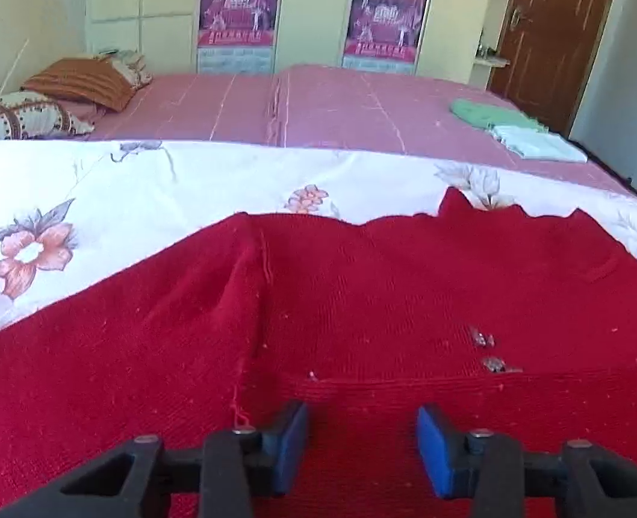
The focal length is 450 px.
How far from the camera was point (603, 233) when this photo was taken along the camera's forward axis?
0.26m

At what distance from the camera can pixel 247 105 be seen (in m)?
1.29

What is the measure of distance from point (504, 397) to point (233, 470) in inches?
3.93

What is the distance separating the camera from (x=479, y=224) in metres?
0.24

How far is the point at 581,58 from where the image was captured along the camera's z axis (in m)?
2.51

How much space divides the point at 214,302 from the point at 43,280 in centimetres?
8.9

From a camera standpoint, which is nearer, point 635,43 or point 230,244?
point 230,244

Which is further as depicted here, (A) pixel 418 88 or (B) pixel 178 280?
(A) pixel 418 88

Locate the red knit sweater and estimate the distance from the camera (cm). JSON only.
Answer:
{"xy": [436, 310], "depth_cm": 18.1}

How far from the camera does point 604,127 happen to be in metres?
2.55

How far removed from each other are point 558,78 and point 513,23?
561mm

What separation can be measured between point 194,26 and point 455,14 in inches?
50.52

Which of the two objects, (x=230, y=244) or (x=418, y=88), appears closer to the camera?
(x=230, y=244)

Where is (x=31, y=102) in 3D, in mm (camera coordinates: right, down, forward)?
(-684, -385, 848)

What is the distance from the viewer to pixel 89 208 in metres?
0.23

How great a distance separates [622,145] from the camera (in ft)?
7.87

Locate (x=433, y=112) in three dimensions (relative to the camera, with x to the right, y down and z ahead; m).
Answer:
(0.347, -0.463, 1.306)

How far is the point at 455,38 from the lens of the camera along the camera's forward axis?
206.2 cm
